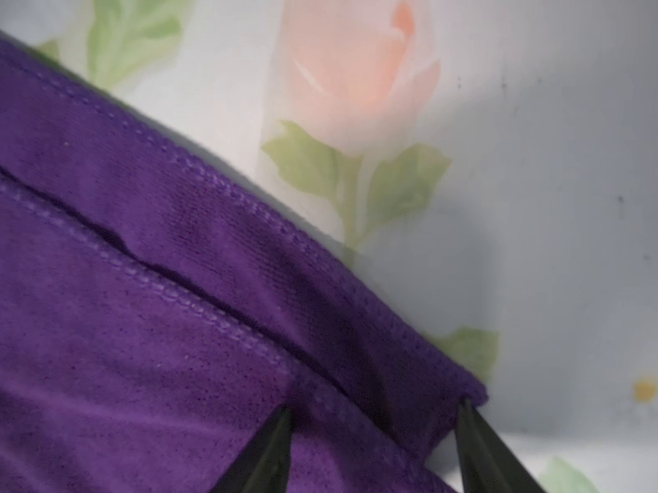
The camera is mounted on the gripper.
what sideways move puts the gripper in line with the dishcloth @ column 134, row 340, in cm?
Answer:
My estimate is 7.9 cm left.
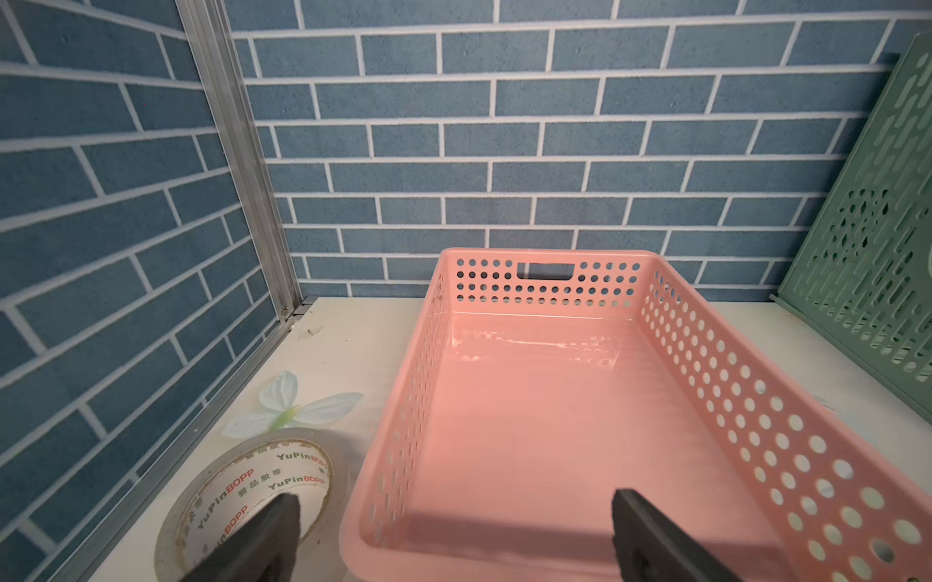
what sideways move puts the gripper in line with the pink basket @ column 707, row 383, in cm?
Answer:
My estimate is 20.5 cm right.
